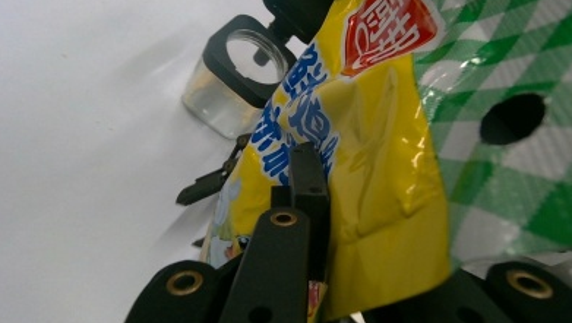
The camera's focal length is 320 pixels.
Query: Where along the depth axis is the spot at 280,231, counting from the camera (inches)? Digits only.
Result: 2.8
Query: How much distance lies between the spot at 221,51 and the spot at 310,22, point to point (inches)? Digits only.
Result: 3.5
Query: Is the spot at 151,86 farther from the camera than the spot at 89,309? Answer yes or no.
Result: yes
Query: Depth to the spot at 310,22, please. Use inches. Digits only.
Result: 11.3
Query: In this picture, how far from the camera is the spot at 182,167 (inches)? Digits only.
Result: 11.3
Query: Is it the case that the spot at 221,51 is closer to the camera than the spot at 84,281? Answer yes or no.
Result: no
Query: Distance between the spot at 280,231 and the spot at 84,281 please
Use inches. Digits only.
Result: 8.4
